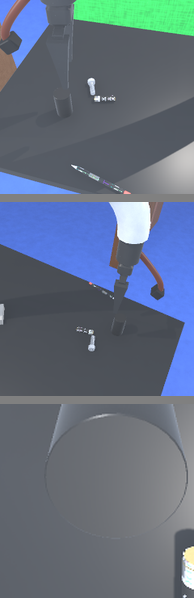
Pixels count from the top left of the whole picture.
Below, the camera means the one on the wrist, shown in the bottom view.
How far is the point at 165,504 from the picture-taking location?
0.14 metres

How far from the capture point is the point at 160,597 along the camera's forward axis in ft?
0.78

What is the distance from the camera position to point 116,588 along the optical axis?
9.33 inches

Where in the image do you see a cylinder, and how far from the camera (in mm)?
(117, 445), 127 mm

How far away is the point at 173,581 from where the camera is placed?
0.23m

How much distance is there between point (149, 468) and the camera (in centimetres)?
13.0
